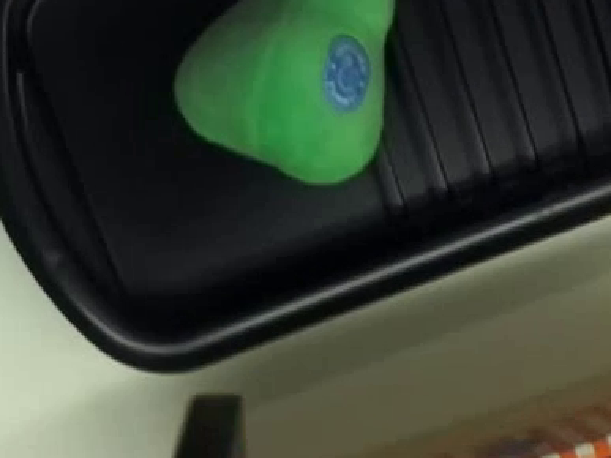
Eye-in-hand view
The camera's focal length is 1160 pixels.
The camera depth at the spot at (496,281) is 44.7 centimeters.
The spot at (496,281) and the spot at (229,367) sit about 10.8 centimeters from each other.
The distance from the camera to the spot at (537,356) is 45.3 centimeters.
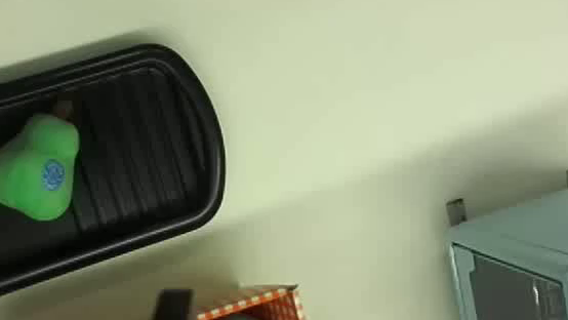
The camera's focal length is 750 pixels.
The camera depth at the green pear near (31,169) is 53.5 centimeters.
The green pear near (31,169) and the blk tray near (133,145) sit about 10.1 centimeters from each other.
The distance from the camera to the spot at (142,115) is 61.4 centimeters.
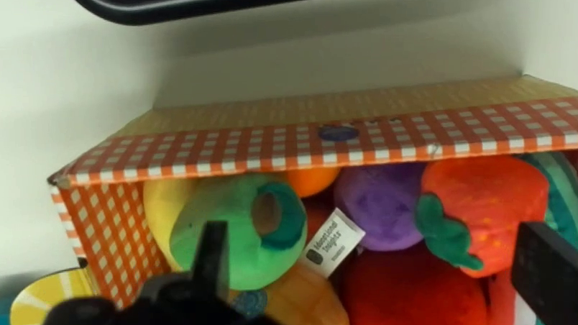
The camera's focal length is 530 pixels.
The camera depth at the spot at (15,62) is 30.5 centimeters.
The green pear near (236,205) and the spot at (444,142) sit about 9.1 centimeters from each other.
The distance from the camera to the green pear near (236,205) is 22.9 centimeters.
